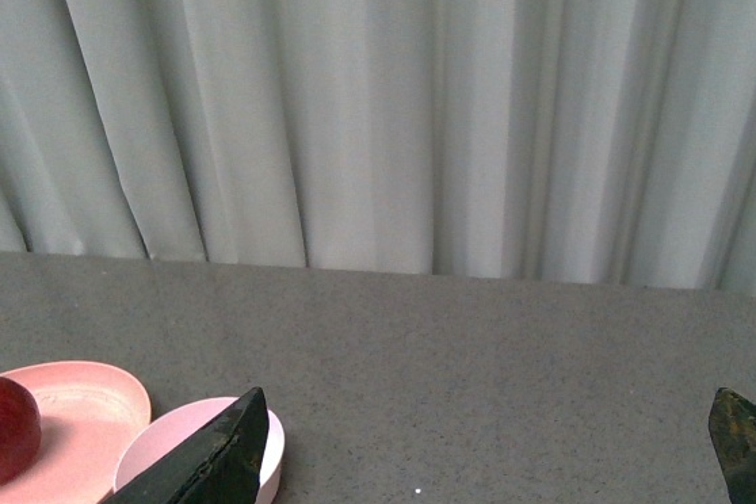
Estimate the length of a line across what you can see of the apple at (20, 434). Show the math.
Real span ≈ 7.1 cm
Opposite edges: (20, 472), (21, 385)
Apparent span = √((21 − 20)² + (472 − 385)²) = 87 px
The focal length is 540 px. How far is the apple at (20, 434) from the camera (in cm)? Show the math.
Distance = focal length × real span ÷ apparent span = 540 × 7.1 ÷ 87 = 44.1 cm
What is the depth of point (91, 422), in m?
0.49
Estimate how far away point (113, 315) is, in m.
0.65
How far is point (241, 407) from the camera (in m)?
0.09
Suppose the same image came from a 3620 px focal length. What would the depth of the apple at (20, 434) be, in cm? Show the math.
Distance = focal length × real span ÷ apparent span = 3620 × 7.1 ÷ 87 = 295.4 cm
